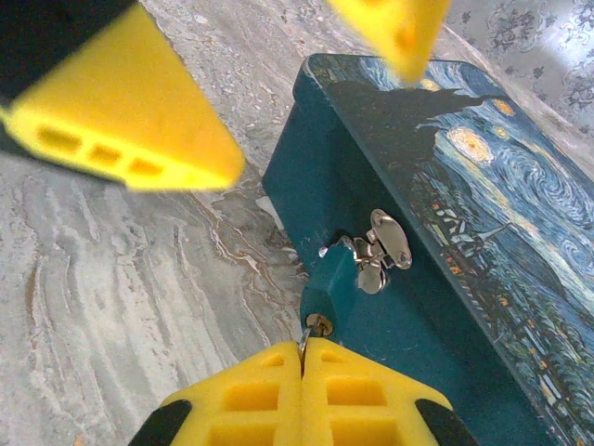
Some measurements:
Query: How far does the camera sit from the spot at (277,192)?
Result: 18.9 centimeters
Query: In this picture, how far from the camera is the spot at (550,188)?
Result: 15.9 centimeters
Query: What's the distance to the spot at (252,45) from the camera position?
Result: 28.1 centimeters
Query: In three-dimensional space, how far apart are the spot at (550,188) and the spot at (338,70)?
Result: 10.7 centimeters
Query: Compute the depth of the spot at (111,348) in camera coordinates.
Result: 13.3 centimeters
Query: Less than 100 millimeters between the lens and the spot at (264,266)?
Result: no
